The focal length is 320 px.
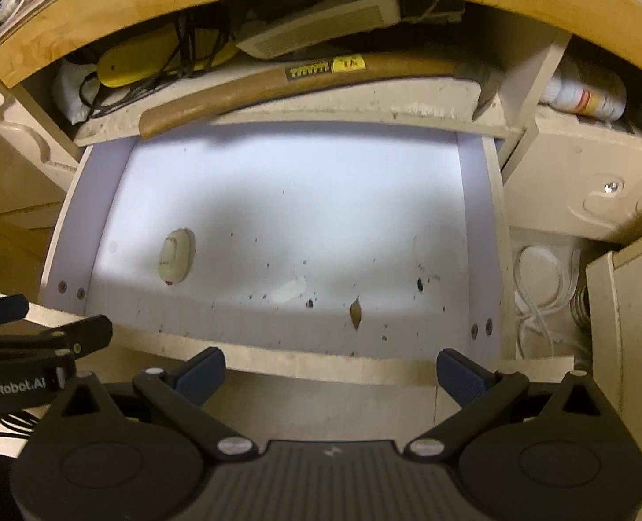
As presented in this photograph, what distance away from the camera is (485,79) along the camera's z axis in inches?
8.98

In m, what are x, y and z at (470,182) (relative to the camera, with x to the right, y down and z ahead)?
(0.139, -0.074, 0.280)

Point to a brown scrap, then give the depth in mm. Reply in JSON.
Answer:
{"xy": [355, 313], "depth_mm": 274}

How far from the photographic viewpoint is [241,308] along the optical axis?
0.285 metres

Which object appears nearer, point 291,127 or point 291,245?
point 291,245

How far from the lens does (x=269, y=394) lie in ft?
1.147

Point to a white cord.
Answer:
(561, 292)

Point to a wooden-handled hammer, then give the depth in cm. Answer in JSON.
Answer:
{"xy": [297, 84], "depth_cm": 23.2}

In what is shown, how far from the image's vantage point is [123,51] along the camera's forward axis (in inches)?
9.04

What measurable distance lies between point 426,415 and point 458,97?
0.325 m

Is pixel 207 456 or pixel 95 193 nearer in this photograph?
pixel 207 456

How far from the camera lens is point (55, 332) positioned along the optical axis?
0.112 m

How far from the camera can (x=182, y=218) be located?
321 millimetres

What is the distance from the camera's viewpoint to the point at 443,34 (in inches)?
9.42

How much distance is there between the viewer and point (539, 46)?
0.154 meters

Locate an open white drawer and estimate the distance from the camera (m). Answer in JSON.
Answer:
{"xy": [328, 363], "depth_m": 0.180}

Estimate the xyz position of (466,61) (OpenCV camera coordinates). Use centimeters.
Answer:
(12.6, -17.8, 23.0)

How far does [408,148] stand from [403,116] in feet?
0.294

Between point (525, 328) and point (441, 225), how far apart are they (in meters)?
0.188

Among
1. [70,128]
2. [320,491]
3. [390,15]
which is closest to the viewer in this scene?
[320,491]

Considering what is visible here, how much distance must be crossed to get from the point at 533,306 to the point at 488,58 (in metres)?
0.292
